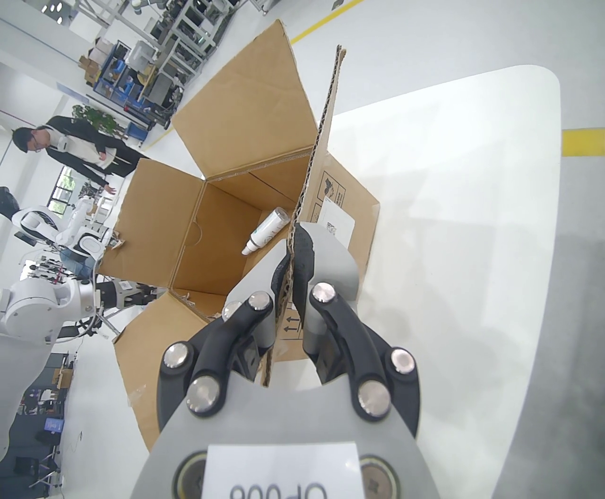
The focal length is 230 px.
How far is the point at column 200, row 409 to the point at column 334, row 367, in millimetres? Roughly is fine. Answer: 44 mm
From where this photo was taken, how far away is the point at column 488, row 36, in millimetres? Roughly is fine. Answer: 934 mm
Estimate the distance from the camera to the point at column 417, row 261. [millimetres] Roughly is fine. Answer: 289 mm
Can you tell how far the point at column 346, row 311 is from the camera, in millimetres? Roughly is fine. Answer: 79 mm
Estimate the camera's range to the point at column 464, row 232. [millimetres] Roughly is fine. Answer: 264 mm
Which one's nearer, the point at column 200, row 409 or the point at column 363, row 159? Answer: The point at column 200, row 409
